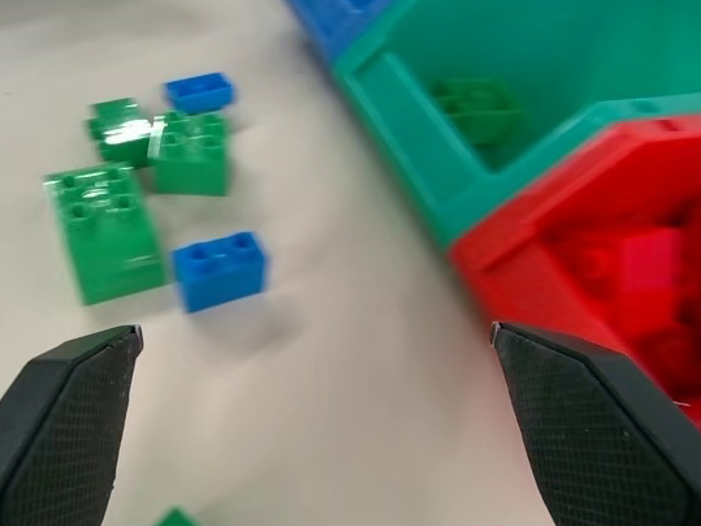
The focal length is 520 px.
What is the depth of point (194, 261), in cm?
18.5
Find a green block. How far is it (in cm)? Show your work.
Position in the image: (108, 228)
Endpoints: (66, 243), (149, 215)
Apparent size = √((149 - 66)² + (243 - 215)²) = 88 px
True size ≈ 3.1 cm
Distance = focal length · true size / apparent size = 520 · 3.1 / 88 = 18.3 cm
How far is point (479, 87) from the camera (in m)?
0.26
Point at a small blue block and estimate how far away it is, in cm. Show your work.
Position in the image: (220, 271)
Endpoints: (178, 282), (265, 256)
Apparent size = √((265 - 178)² + (282 - 256)²) = 91 px
True size ≈ 3.3 cm
Distance = focal length · true size / apparent size = 520 · 3.3 / 91 = 18.9 cm
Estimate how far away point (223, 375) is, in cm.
18.3
